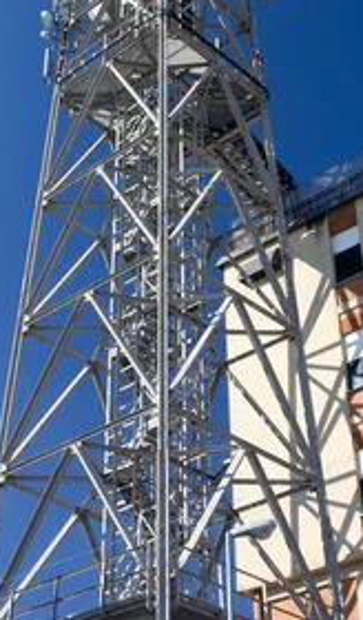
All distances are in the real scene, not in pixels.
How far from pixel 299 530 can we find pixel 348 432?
2.43 m

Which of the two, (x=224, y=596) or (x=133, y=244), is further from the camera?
(x=133, y=244)

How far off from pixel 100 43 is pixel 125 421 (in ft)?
35.4

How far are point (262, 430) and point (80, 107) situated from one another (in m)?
8.86

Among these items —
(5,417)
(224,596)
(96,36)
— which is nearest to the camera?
(224,596)

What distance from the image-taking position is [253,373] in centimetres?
2897

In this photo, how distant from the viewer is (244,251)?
1190 inches

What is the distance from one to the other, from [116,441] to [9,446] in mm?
2131

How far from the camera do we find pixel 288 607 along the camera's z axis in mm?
25637

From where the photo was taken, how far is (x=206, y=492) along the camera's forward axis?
878 inches

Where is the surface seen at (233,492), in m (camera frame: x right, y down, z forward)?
(1.20, 4.21, 27.00)

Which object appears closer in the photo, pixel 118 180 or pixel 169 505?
pixel 169 505

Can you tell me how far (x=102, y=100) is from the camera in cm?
2722

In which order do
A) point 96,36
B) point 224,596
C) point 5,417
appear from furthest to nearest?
point 96,36 → point 5,417 → point 224,596

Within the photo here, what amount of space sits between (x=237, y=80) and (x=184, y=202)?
2.98 meters

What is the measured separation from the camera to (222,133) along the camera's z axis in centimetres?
2794

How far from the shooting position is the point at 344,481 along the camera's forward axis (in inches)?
993

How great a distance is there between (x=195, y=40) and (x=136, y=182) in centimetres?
360

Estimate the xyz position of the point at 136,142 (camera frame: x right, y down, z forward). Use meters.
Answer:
(-0.99, -3.65, 24.89)

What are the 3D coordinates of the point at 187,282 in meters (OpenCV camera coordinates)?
(0.12, -0.61, 24.90)

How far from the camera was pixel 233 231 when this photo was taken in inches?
1146

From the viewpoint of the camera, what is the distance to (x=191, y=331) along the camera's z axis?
2439 cm

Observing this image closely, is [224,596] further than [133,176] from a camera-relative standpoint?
No
